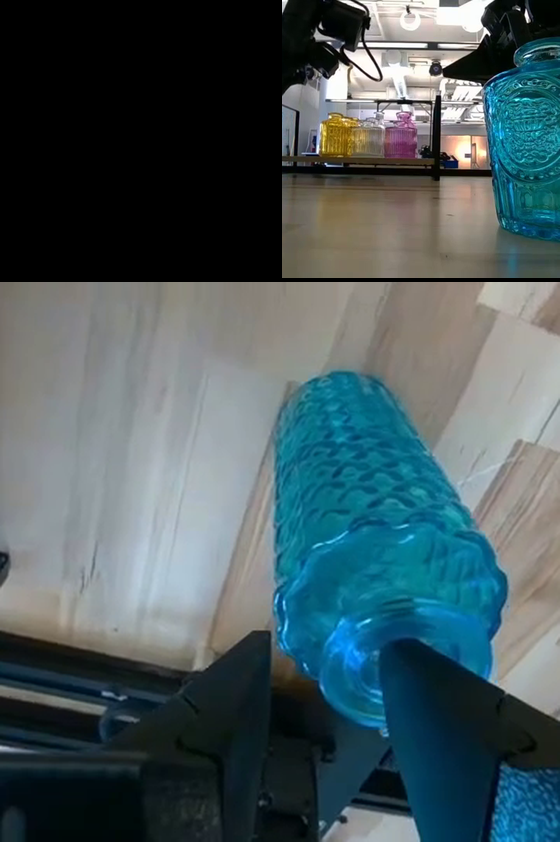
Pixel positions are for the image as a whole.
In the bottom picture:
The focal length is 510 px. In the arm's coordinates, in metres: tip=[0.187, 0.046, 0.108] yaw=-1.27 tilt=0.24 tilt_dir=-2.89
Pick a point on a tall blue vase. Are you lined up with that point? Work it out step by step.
Tall blue vase: pixel (384, 595)
Spot straight below the gripper: (333, 654)
Offset right in the image: about 0.009 m
Offset up in the image: about 0.018 m
Image right, in the arm's axes = (cos(yaw), sin(yaw)) = (cos(-1.27), sin(-1.27)) = (0.296, -0.955)
Image up, in the arm's axes = (-sin(yaw), cos(yaw)) = (0.955, 0.296)
Move = offset right * image right + offset up * image up = 0.009 * (0.296, -0.955) + 0.018 * (0.955, 0.296) = (0.020, -0.003) m
Goal = tip + move = (0.187, 0.046) + (0.020, -0.003) = (0.207, 0.043) m
Length of the move = sqrt(0.020^2 + (-0.003)^2) = 0.02022 m
Lined up (within 0.02 m)? 0.02022 >= 0.02, so no
